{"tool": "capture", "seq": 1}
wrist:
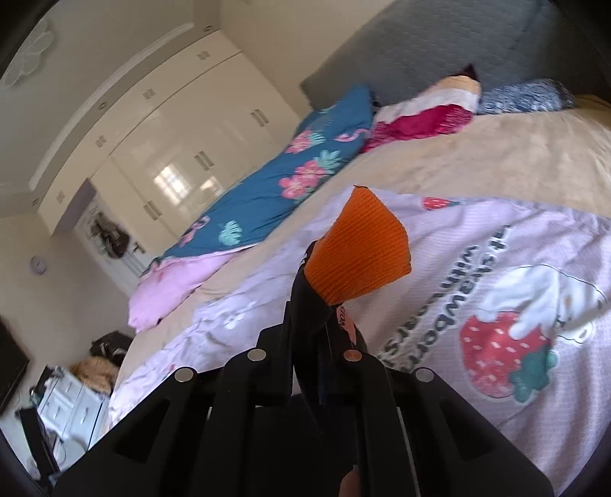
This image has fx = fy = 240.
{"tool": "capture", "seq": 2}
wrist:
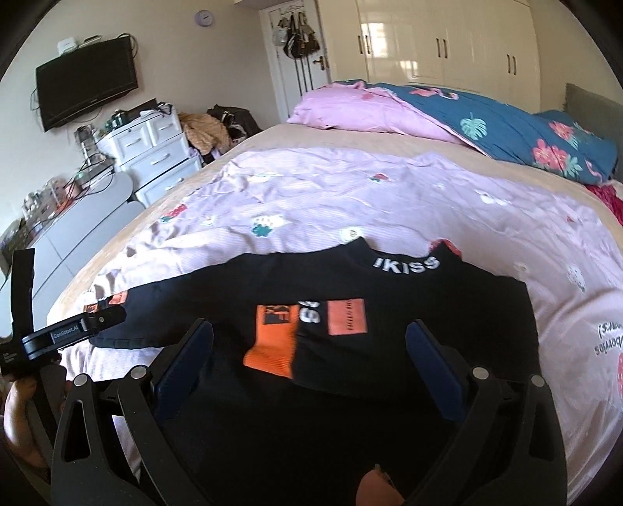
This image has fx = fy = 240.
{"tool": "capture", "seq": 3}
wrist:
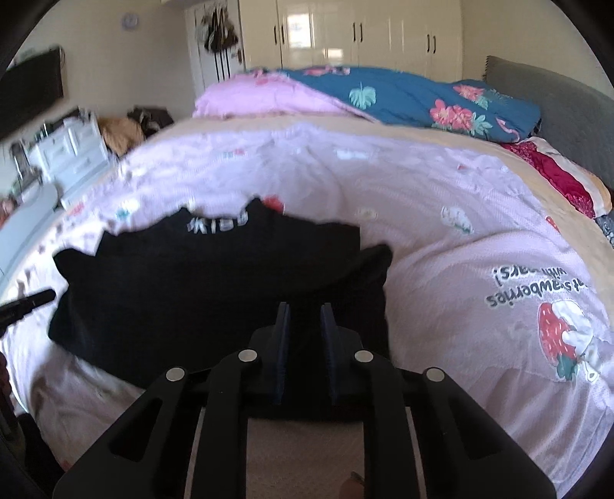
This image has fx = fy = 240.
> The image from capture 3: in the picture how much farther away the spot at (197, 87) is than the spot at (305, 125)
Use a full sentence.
The distance from the camera to the spot at (197, 87) minus the distance to the spot at (305, 125) comes out to 189.9 cm.
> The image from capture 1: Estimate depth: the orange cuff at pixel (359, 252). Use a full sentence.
Along the camera's viewing axis, the orange cuff at pixel (359, 252) is 9.2 cm out.
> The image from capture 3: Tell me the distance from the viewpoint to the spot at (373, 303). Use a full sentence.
The distance from the camera to the spot at (373, 303) is 20.4 cm.
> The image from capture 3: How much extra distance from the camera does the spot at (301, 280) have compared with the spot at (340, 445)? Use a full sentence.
The camera's distance to the spot at (301, 280) is greater than its distance to the spot at (340, 445) by 10.4 cm.
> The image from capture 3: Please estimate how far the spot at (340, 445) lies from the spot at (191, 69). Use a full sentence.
distance from the spot at (340, 445) to the spot at (191, 69) is roughly 382.2 cm
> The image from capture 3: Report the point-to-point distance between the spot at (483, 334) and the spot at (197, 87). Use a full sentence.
The Euclidean distance from the spot at (483, 334) to the spot at (197, 87) measures 379.2 cm.
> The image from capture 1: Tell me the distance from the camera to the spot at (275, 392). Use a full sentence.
The z-distance from the camera to the spot at (275, 392) is 6.4 cm.
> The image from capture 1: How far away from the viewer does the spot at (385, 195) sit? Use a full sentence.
The spot at (385, 195) lies at roughly 45.5 cm from the camera.
